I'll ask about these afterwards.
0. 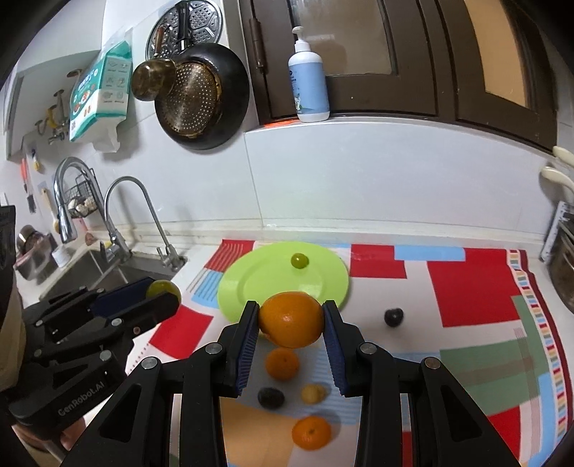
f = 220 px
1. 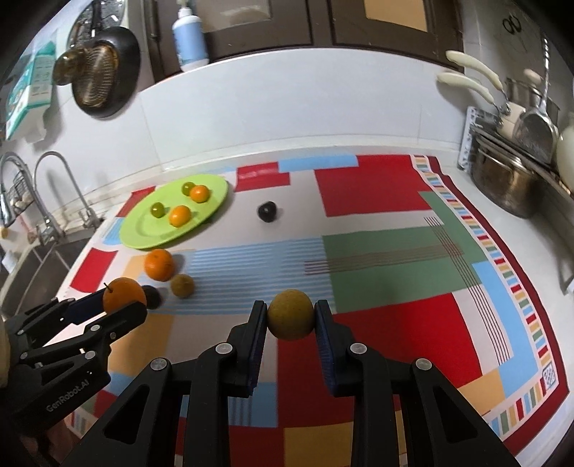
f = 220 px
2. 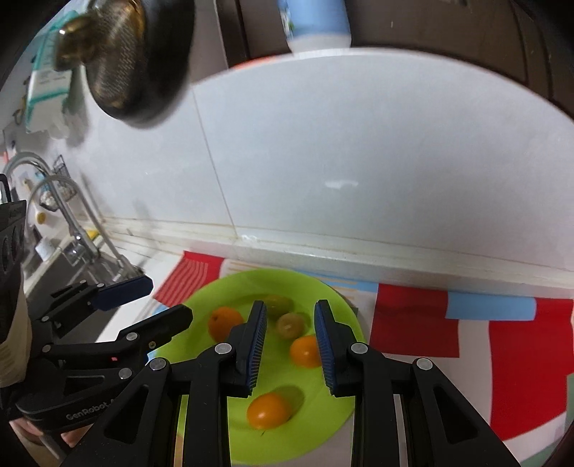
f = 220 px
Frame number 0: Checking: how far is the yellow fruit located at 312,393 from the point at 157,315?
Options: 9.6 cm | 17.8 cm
17.8 cm
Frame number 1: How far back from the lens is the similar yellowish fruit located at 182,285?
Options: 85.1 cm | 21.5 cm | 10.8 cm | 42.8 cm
21.5 cm
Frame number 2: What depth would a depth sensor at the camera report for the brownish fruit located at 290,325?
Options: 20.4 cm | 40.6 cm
20.4 cm
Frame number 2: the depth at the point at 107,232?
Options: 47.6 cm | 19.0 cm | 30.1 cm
47.6 cm
